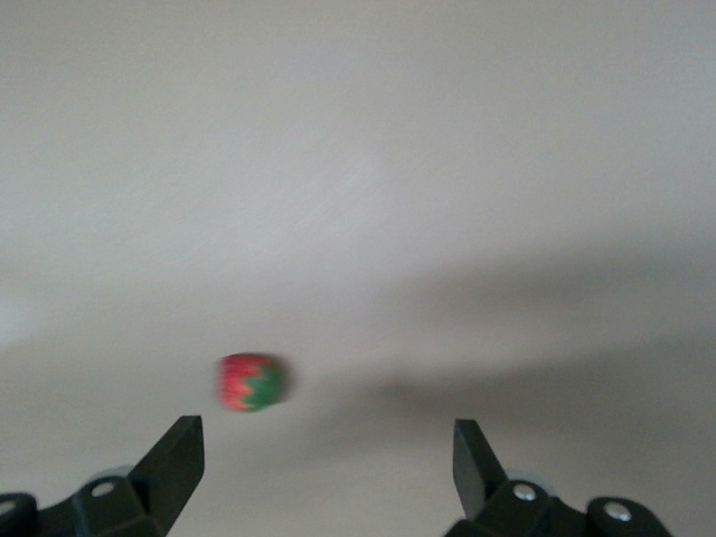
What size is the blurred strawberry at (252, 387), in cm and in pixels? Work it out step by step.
Physical size: about 3.6 cm
Edge pixels: (252, 352), (252, 412)
Apparent size = 412 - 352 = 60 px
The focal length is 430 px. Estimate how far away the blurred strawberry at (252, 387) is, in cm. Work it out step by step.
Depth = focal length * physical size / apparent size = 430 * 3.6 / 60 = 25.8 cm
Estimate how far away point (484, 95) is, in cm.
22.3
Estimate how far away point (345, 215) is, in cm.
24.1
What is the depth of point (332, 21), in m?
0.233
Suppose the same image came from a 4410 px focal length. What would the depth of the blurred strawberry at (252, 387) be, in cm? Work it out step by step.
Depth = focal length * physical size / apparent size = 4410 * 3.6 / 60 = 264.6 cm
